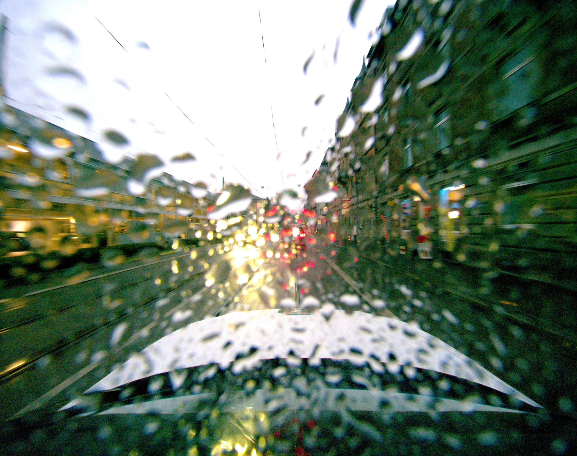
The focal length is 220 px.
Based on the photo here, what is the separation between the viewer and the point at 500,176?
729 centimetres

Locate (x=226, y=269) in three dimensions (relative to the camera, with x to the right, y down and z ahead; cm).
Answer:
(-234, 150, 765)

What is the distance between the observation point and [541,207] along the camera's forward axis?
19.3 feet

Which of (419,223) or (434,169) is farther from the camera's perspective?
(419,223)

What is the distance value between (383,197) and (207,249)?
13667mm

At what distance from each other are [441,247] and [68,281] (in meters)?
13.7

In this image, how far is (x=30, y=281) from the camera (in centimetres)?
654

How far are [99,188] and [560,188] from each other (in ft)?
72.2

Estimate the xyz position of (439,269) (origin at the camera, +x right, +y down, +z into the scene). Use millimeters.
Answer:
(5172, 1478, 7608)

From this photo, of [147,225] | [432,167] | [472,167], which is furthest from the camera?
[147,225]

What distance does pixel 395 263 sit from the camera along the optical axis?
8634mm

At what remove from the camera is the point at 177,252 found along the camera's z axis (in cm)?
1389

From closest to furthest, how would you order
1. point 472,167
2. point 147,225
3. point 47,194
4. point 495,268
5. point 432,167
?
point 495,268 < point 472,167 < point 432,167 < point 47,194 < point 147,225

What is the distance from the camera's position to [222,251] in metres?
14.4

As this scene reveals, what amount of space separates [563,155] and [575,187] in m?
0.84

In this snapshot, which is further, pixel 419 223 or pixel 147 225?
pixel 147 225

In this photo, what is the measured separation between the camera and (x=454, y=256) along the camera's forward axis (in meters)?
8.94

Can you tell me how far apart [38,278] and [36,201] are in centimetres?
802

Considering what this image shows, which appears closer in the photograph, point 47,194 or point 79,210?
point 47,194

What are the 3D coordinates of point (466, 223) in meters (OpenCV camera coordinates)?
(6.76, -0.12, 8.40)

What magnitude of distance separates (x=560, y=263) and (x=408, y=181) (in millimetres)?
8295

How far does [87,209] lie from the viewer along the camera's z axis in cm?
1487

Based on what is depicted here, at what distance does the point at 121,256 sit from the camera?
10.3m
